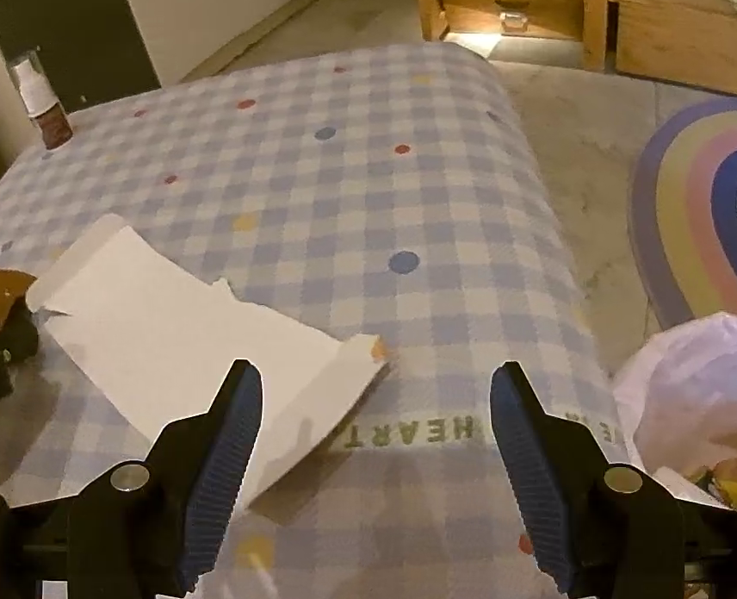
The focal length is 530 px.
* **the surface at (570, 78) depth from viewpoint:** 1.138 meters
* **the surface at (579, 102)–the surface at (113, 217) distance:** 1.073 meters
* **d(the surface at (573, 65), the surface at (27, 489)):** 1.368 meters
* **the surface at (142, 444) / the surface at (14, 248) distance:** 0.226 meters
